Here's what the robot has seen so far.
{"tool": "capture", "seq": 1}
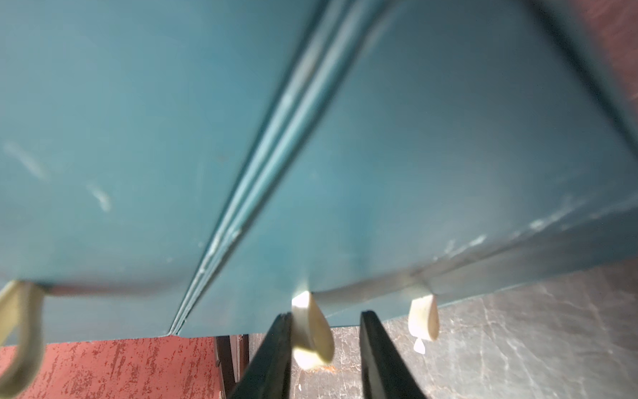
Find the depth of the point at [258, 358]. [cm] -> 7.3 centimeters
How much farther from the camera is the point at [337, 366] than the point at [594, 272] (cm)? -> 13.9 centimeters
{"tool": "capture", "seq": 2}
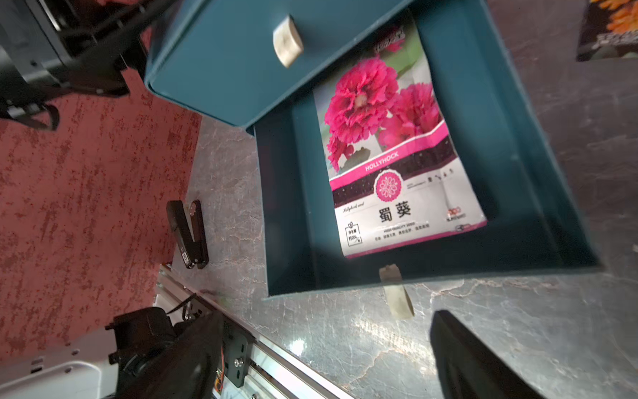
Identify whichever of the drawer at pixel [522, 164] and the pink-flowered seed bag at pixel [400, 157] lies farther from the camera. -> the pink-flowered seed bag
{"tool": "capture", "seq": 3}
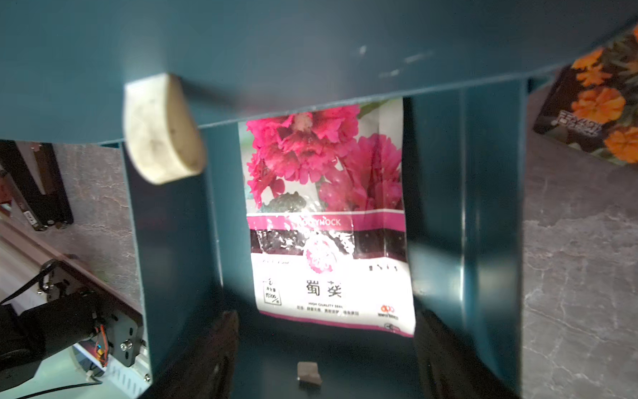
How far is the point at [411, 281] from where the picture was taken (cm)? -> 15.1 centimeters
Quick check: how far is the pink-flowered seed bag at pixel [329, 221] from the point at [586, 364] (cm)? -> 22.7 centimeters
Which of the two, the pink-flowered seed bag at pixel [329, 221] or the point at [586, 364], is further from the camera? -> the point at [586, 364]
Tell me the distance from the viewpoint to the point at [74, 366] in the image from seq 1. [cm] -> 48.9 centimeters
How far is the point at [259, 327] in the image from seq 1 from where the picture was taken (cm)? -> 14.3 centimeters
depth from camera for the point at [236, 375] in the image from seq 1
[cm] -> 45.3 centimeters
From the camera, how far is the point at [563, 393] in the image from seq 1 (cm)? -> 10.9 centimeters
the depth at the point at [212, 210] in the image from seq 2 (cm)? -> 53.1 centimeters
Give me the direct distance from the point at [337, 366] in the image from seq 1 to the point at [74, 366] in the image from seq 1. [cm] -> 57.1 centimeters
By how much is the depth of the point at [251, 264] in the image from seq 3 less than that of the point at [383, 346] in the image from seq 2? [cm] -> 7.8 centimeters
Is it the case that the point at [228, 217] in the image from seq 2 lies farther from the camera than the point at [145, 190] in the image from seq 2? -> no
